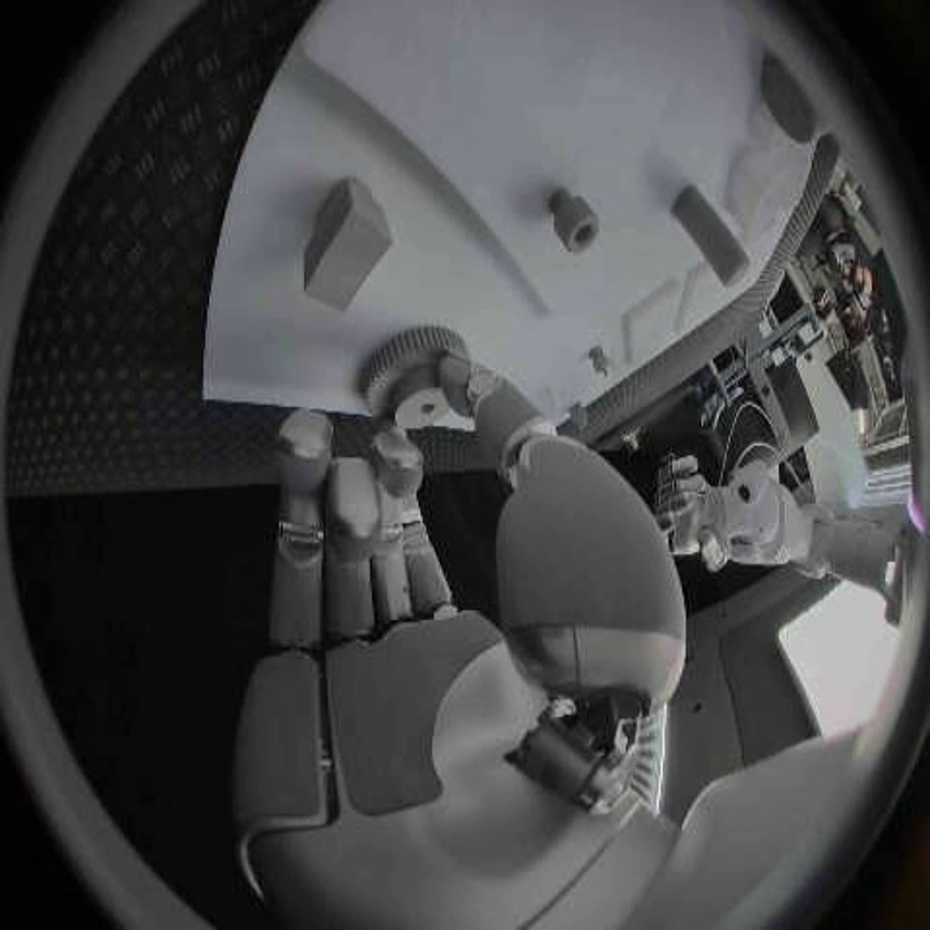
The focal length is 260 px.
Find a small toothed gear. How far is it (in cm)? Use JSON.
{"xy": [415, 357], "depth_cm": 11.9}
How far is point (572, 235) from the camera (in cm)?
6.1
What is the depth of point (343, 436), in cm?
17.5
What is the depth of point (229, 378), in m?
0.09
